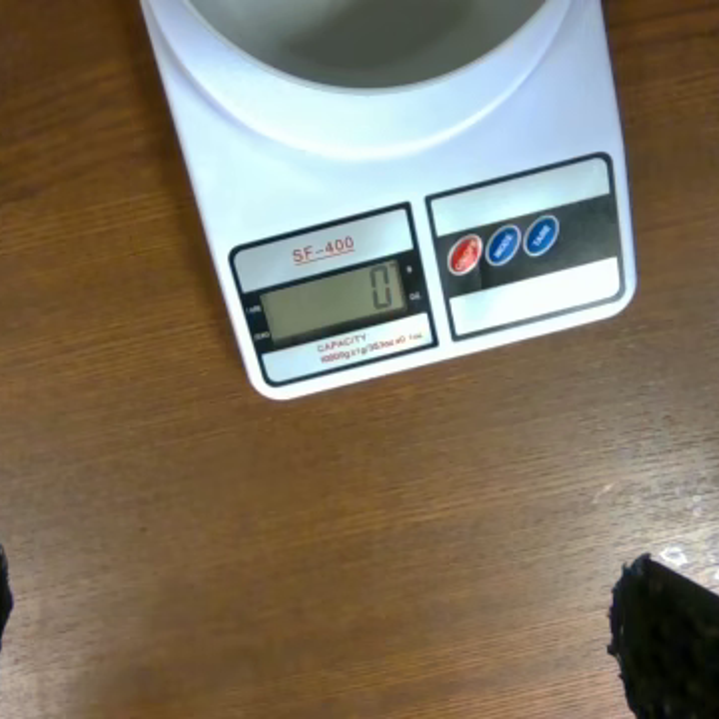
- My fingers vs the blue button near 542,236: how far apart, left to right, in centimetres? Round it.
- 8 centimetres right.
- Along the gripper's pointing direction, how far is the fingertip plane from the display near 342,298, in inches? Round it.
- Roughly 6 inches.
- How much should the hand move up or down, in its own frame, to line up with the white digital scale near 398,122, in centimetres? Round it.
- 5 centimetres up.
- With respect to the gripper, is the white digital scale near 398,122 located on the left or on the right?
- Right.
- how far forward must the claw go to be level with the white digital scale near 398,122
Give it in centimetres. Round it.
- Roughly 16 centimetres.
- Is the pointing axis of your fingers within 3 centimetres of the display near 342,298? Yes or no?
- Yes.
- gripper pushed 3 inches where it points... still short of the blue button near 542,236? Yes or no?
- Yes.
